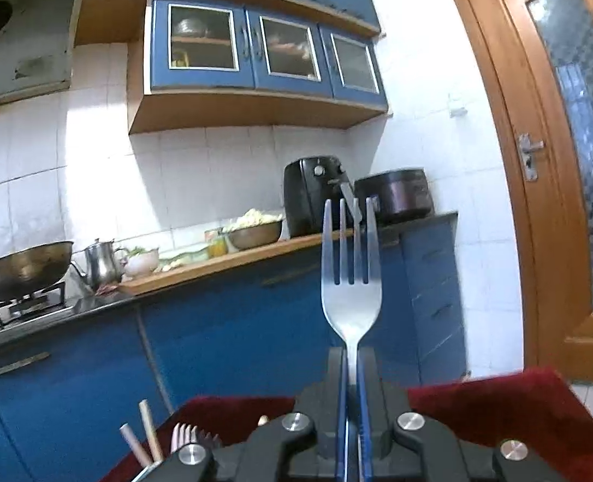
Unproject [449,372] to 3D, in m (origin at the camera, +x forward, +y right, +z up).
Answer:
(1.253, 0.647, -0.564)

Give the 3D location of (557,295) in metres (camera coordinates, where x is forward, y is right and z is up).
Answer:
(0.993, 1.001, -0.195)

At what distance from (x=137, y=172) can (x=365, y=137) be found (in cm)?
109.4

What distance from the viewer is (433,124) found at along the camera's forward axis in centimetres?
132.2

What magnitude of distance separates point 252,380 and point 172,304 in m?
0.26

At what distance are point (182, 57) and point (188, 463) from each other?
1102 millimetres

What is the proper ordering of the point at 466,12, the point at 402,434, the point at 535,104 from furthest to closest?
the point at 466,12, the point at 535,104, the point at 402,434

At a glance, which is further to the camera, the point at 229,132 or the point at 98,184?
the point at 229,132

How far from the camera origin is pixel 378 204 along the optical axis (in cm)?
131.0

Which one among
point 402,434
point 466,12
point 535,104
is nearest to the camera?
point 402,434

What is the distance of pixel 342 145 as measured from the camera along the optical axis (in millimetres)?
1696

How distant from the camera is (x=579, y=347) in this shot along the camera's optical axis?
906mm

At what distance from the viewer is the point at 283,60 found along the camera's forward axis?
1.12 m

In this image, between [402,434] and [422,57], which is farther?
[422,57]

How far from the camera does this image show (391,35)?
137.1 cm

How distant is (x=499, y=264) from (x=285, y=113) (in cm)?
108.2

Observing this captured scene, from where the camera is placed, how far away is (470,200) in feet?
4.11

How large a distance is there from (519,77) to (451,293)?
0.95m

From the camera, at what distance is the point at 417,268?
3.767 ft

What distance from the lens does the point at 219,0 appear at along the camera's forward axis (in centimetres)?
97.1

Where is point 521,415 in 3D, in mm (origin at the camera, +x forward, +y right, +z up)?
(259, 233, -184)

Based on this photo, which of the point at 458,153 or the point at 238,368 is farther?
the point at 458,153

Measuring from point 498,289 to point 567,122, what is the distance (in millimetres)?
751
